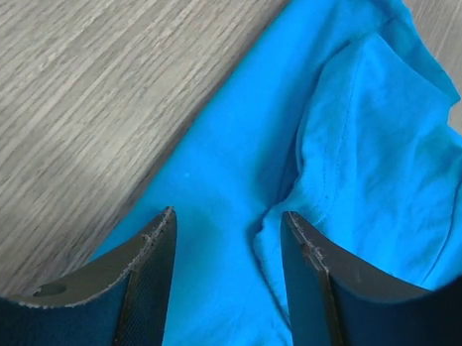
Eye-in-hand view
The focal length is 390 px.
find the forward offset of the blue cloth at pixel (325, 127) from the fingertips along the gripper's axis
5.5 cm
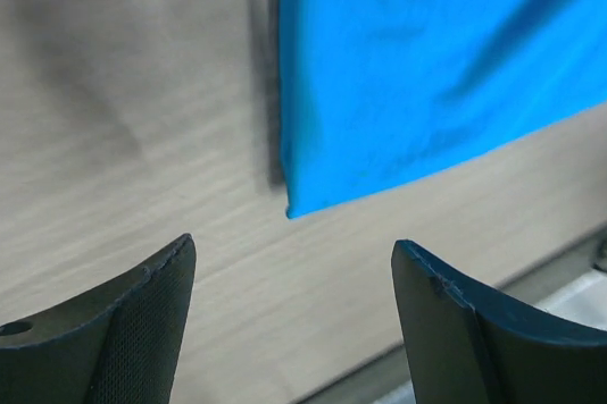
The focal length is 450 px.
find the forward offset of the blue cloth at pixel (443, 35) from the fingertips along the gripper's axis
8.3 cm
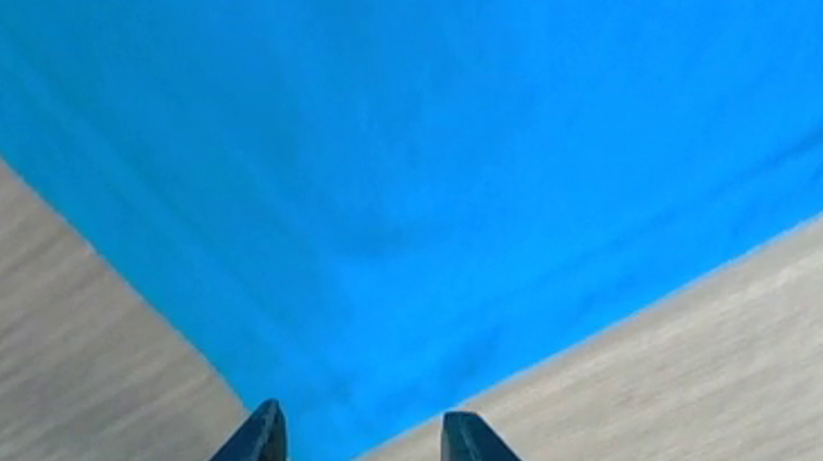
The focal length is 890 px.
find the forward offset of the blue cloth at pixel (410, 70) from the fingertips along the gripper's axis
5.7 cm
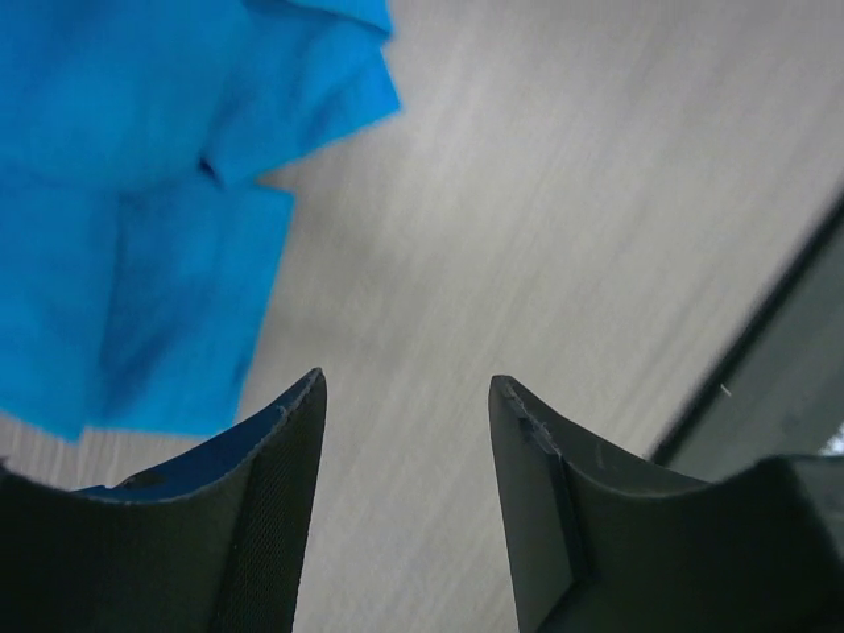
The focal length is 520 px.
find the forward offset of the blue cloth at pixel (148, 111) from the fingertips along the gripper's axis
5.9 cm
